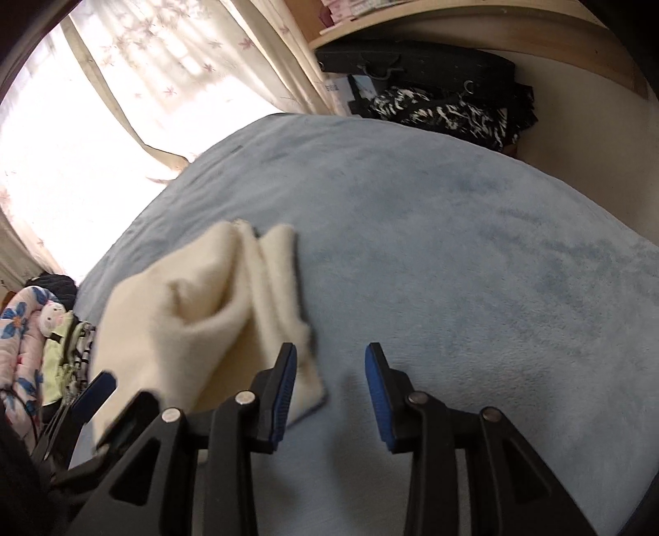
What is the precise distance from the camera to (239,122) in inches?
40.30

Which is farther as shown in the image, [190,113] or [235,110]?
[235,110]

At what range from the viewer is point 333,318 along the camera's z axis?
0.21m

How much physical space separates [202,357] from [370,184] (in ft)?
0.88

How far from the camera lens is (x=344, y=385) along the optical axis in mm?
167

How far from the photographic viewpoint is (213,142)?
40.17 inches

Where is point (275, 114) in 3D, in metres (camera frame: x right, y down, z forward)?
(-0.230, -0.714, 0.870)

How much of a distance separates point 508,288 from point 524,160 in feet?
2.87

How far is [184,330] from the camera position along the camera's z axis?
14.7 cm

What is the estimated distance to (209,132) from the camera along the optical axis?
0.98 metres

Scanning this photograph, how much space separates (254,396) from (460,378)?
122 millimetres

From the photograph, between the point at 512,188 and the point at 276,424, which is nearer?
the point at 276,424

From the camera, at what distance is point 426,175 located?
0.896ft

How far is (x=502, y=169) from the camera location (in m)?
0.23

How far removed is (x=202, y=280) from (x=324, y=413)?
14.1 cm

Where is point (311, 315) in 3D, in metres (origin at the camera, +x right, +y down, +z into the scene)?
(-0.016, 0.027, 0.219)

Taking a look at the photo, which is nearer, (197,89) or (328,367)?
(328,367)

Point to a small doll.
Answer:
(52, 315)
